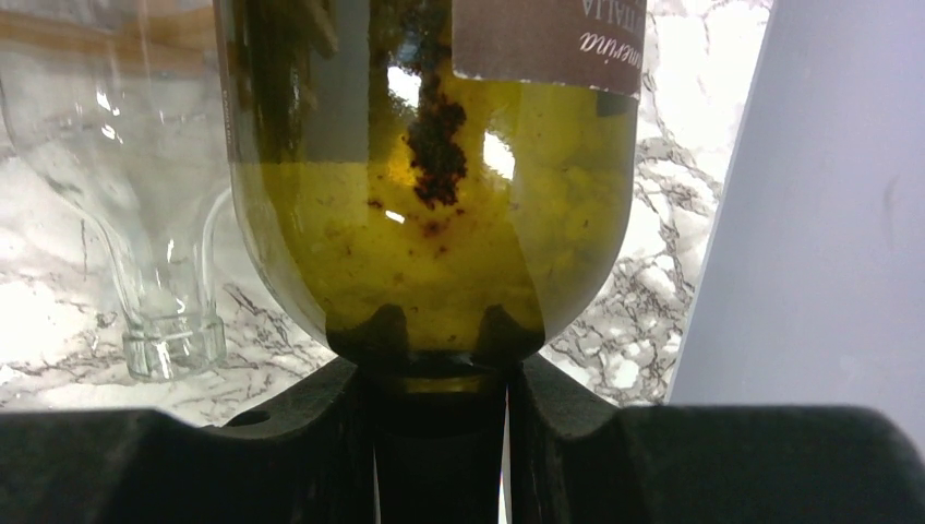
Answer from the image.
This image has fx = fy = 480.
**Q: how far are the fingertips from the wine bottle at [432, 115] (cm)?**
Approximately 8.7 cm.

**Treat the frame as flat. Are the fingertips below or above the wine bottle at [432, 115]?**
Below.

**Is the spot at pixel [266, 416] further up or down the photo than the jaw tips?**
Down.

